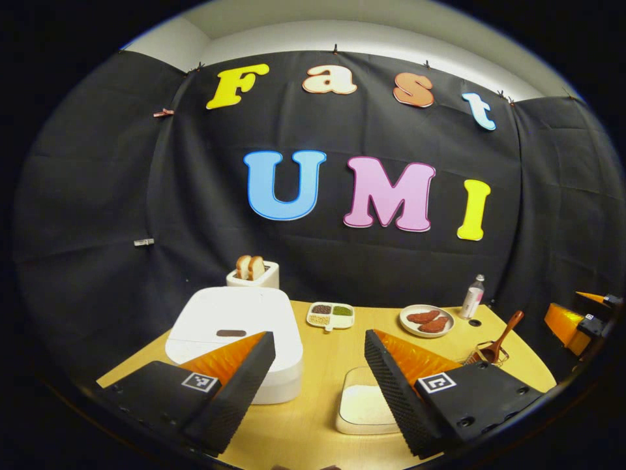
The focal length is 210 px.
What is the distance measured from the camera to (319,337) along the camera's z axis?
53.8cm

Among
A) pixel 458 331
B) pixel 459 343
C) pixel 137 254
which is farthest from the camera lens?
pixel 137 254

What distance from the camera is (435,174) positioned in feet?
2.276

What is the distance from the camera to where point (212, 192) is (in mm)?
783

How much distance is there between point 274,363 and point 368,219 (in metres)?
0.639

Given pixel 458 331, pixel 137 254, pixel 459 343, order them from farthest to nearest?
pixel 137 254 → pixel 458 331 → pixel 459 343

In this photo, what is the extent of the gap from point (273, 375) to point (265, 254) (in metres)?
0.623

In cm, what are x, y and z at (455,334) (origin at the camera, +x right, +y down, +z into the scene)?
(47.4, 37.3, 49.8)

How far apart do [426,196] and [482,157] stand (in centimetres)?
40.0

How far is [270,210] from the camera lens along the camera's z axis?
790 mm

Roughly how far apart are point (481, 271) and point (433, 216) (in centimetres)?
39.3

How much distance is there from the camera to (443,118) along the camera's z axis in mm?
646

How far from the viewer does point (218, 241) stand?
809mm

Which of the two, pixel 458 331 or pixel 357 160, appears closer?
pixel 458 331

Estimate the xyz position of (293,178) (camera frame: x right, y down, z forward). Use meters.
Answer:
(-0.077, -0.246, 0.771)

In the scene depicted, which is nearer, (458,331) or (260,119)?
(458,331)

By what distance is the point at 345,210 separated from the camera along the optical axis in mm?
765

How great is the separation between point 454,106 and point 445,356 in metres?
1.137

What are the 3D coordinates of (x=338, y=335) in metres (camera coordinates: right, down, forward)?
(0.076, 0.339, 0.554)

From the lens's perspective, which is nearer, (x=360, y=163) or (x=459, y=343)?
(x=459, y=343)

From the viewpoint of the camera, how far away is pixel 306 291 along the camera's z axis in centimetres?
82.4

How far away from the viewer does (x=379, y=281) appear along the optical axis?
2.544ft

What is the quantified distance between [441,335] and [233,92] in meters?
1.402
